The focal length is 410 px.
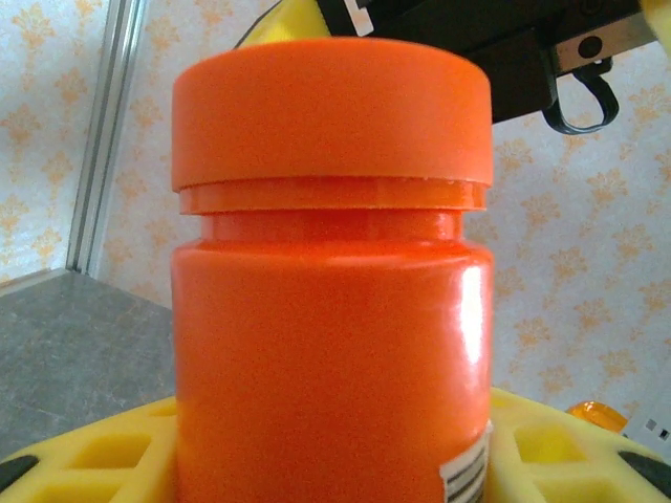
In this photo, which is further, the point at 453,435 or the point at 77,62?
the point at 77,62

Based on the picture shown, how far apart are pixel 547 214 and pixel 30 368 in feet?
2.315

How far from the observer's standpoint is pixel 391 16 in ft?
0.489

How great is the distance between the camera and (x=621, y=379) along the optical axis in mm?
656

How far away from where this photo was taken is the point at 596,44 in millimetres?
125

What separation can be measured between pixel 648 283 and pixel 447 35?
66.8cm

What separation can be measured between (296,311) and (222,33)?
69.3cm

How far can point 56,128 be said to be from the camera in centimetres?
59.9

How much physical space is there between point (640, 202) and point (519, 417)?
0.685m

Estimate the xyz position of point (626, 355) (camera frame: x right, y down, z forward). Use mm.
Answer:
(469, 164, 647)

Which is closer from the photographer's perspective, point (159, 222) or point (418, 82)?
point (418, 82)

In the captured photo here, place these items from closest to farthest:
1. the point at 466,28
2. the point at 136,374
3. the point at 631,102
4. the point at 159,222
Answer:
the point at 466,28 → the point at 136,374 → the point at 631,102 → the point at 159,222

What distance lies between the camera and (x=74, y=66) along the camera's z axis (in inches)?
23.23

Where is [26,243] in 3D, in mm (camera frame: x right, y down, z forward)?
(-464, -13, 624)

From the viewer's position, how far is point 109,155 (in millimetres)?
676

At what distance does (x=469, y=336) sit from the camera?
5.4 cm

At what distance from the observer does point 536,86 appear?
12.9 centimetres

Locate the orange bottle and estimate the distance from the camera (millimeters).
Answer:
[332,315], 47 millimeters
